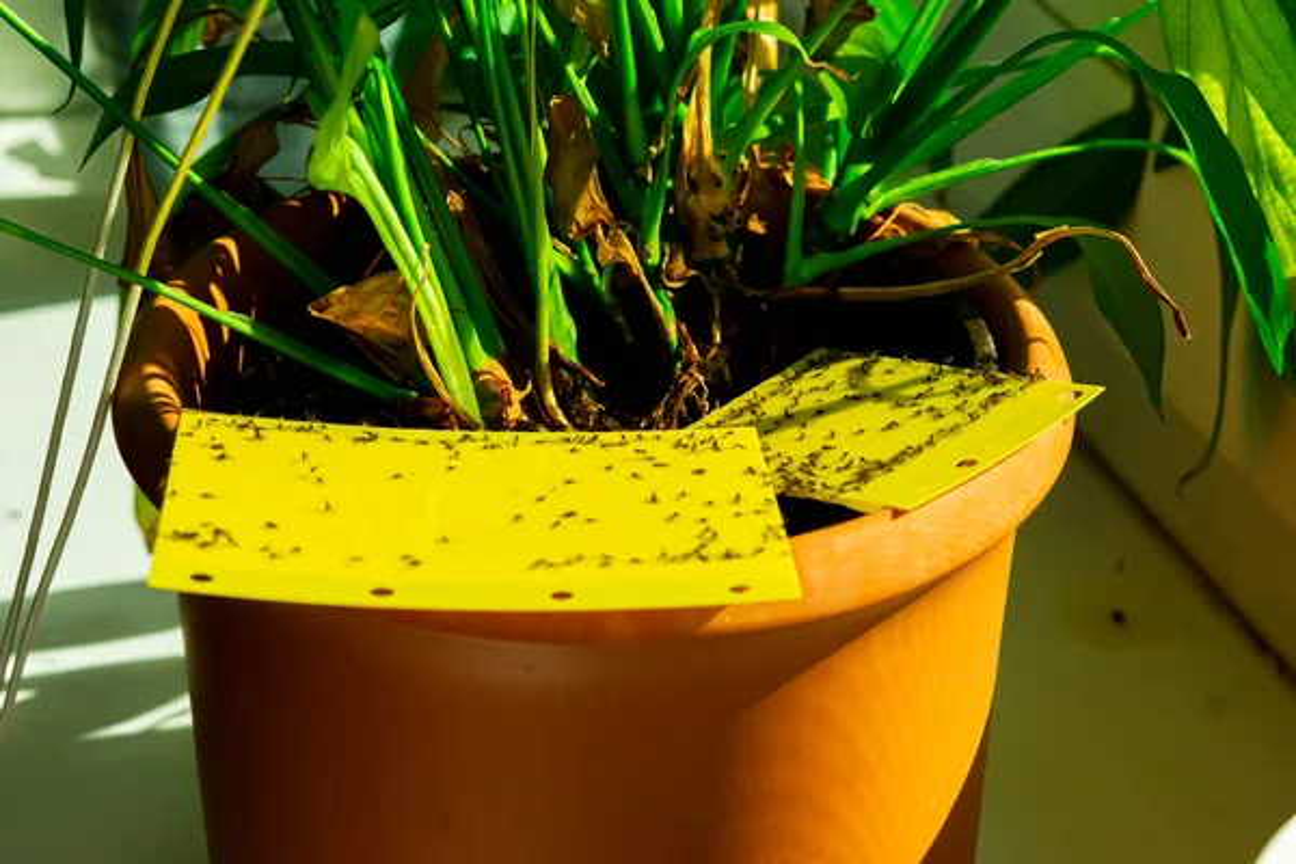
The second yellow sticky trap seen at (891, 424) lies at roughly 60.0 cm from the camera.
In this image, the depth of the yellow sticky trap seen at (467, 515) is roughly 54.8 cm.
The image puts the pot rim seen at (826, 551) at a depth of 54.8 cm.
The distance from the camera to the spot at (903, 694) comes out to 60.2 cm.
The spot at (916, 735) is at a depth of 61.4 cm.
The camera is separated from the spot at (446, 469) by 56.4 cm.
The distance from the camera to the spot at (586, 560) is 53.3 cm.
